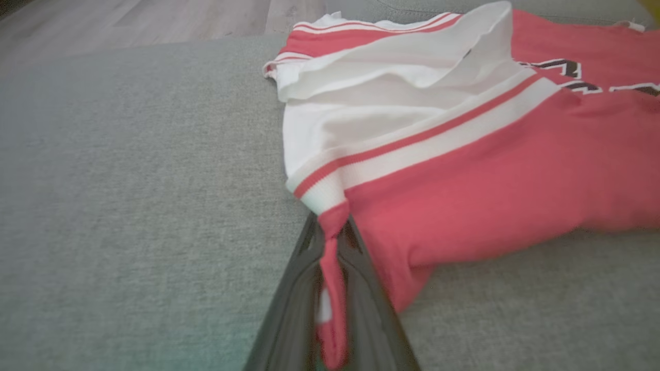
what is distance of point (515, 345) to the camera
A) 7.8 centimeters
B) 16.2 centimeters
A) 7.8 centimeters
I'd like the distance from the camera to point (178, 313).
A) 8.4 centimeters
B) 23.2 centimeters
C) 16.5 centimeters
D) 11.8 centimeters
A) 8.4 centimeters
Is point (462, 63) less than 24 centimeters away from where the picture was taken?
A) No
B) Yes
B) Yes
